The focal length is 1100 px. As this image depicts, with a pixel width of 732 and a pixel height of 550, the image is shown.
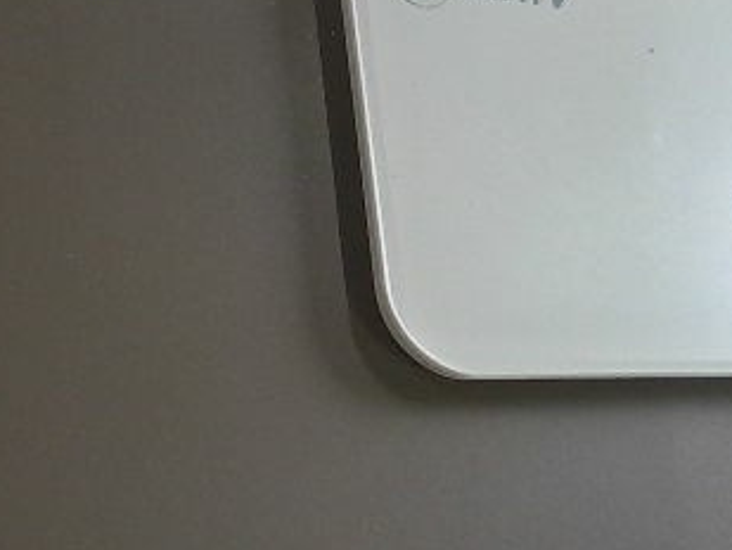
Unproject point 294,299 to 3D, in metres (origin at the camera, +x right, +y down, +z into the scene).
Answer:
(-0.025, 0.009, 0.385)

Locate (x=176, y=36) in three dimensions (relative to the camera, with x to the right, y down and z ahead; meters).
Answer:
(-0.069, -0.087, 0.398)

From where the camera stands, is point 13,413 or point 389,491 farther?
point 389,491

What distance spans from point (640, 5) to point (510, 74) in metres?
0.090

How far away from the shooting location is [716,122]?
1.665 feet

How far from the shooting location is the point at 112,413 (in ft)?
1.126

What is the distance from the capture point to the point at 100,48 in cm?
38.3

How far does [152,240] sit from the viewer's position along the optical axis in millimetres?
368

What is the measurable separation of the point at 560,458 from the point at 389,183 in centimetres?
12.1

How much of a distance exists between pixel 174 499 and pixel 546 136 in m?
0.219

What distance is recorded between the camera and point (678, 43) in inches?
20.21

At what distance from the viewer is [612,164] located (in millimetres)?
471

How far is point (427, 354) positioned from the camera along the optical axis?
389 mm

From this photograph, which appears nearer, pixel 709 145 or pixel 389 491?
pixel 389 491

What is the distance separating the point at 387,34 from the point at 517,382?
5.78 inches

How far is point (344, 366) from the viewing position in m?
0.386

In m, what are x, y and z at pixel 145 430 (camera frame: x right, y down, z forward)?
(-0.070, 0.049, 0.347)

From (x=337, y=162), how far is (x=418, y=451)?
0.111 m

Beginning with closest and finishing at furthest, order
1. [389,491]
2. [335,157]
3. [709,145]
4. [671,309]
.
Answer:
[389,491], [335,157], [671,309], [709,145]

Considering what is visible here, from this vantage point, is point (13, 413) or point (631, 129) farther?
point (631, 129)

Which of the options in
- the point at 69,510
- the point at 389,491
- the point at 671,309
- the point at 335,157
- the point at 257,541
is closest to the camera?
the point at 69,510

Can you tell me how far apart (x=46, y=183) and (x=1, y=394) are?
0.072 m

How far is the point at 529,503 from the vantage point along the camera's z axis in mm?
401
